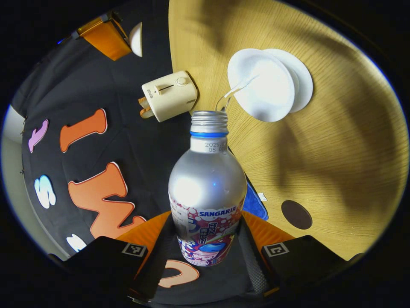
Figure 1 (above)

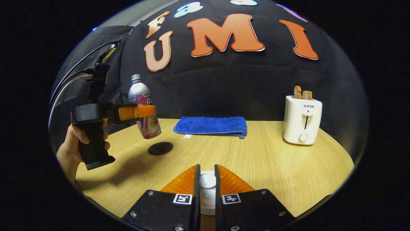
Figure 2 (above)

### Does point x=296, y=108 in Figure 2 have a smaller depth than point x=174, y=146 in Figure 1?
yes

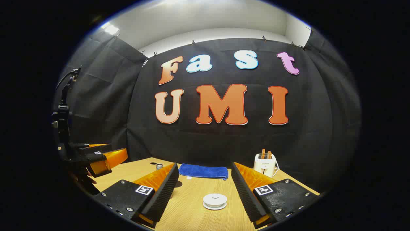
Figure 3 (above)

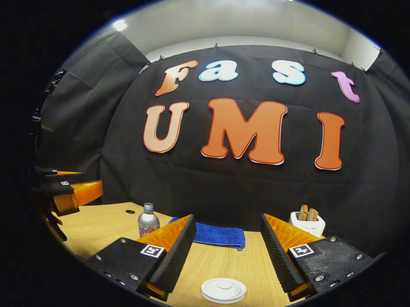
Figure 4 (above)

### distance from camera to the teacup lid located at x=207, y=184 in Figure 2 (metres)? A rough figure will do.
0.10

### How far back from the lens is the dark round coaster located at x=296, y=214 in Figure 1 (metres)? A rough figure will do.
0.22

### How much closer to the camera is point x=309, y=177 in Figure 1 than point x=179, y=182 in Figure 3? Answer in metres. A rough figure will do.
0.29

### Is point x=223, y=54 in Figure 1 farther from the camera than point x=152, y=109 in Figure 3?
no

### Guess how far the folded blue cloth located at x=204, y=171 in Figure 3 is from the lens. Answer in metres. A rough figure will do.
0.59

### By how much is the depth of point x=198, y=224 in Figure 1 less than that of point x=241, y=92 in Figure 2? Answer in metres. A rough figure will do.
0.37

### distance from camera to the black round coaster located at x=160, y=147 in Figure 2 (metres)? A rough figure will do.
0.34

